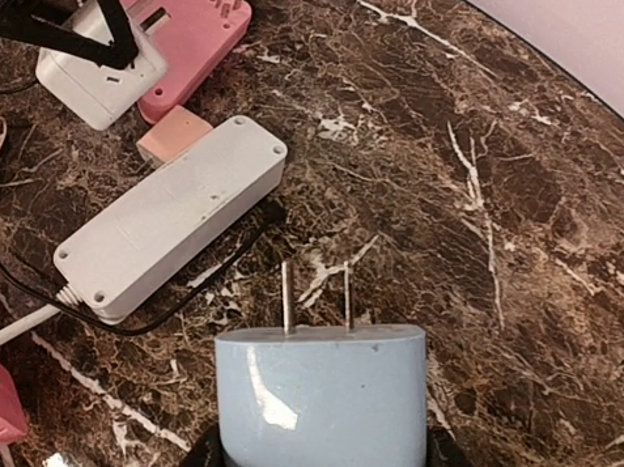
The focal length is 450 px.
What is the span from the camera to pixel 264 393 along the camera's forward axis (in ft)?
0.254

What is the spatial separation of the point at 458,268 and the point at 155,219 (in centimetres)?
19.9

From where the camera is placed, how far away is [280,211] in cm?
30.4

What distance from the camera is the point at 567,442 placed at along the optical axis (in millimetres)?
246

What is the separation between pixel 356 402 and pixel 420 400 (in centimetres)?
1.3

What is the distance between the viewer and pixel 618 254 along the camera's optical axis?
0.309 m

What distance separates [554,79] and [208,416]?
426mm

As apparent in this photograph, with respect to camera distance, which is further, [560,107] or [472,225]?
[560,107]

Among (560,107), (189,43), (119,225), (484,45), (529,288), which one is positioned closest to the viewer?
(119,225)

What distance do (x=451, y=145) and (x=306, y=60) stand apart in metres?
0.143

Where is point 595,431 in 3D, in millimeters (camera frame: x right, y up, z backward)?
(197, -140, -249)

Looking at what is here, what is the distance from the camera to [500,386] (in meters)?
0.262

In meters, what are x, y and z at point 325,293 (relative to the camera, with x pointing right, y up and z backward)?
(0.008, -0.038, -0.283)

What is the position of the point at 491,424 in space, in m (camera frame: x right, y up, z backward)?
(0.113, -0.122, -0.252)

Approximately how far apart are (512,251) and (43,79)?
0.319m

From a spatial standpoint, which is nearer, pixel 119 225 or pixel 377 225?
pixel 119 225

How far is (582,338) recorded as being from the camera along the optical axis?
0.278 m

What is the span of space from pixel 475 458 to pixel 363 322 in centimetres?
11.4

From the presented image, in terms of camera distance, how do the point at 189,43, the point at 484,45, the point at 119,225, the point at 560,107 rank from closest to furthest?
the point at 119,225, the point at 189,43, the point at 560,107, the point at 484,45

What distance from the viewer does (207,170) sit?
10.68 inches

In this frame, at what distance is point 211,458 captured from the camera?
7.7 centimetres

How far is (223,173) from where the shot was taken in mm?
272

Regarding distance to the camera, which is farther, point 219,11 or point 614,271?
point 219,11
